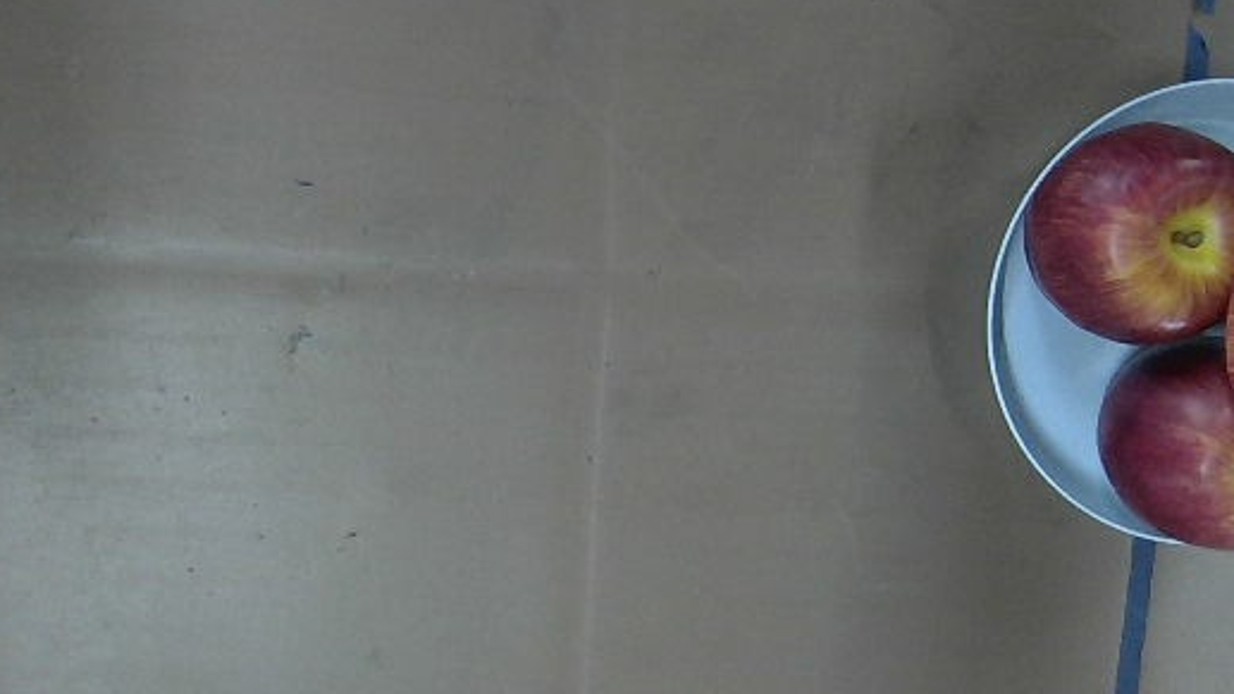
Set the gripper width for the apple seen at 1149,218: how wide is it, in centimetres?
Probably around 7.1 centimetres.
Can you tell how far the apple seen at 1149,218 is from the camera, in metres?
The depth is 0.373 metres.
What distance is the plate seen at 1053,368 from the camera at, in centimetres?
43.9 centimetres from the camera.
